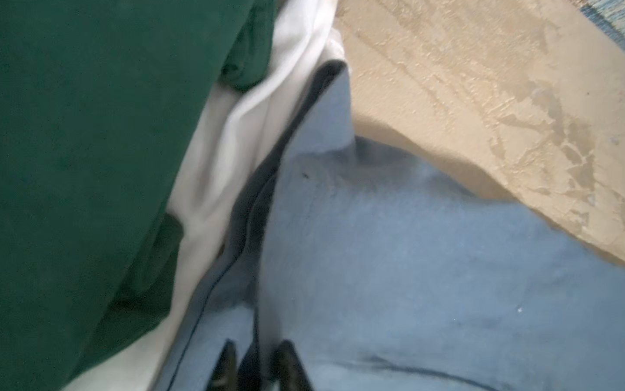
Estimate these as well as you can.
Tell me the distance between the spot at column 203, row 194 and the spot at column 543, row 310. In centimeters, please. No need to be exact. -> Roughly 20 centimeters
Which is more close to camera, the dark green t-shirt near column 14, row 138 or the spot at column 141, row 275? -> The dark green t-shirt near column 14, row 138
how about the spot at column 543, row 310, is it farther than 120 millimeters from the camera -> Yes
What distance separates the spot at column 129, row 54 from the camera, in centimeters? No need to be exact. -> Roughly 7 centimeters
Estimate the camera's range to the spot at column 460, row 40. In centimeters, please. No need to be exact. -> Roughly 20 centimeters
